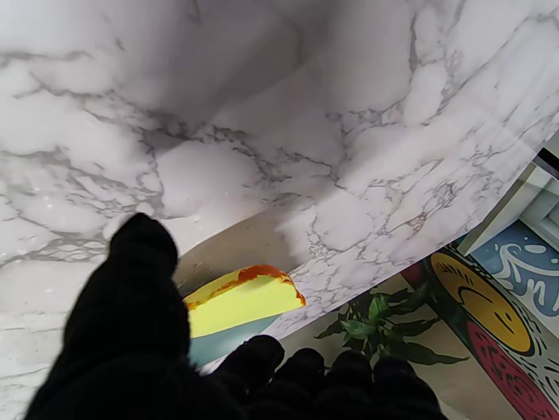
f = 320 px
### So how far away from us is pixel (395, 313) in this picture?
78.6 cm

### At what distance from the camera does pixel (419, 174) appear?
27.9 cm

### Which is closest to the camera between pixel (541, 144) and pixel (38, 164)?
pixel (38, 164)

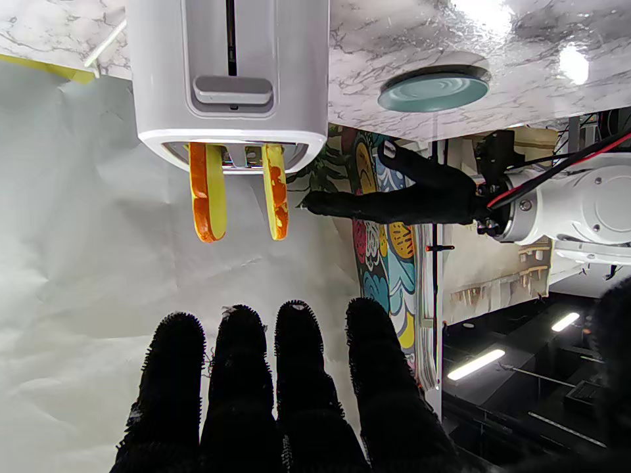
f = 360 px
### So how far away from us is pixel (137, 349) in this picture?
80.1 cm

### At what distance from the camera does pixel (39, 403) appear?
70.1 cm

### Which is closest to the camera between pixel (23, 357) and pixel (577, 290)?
pixel (23, 357)

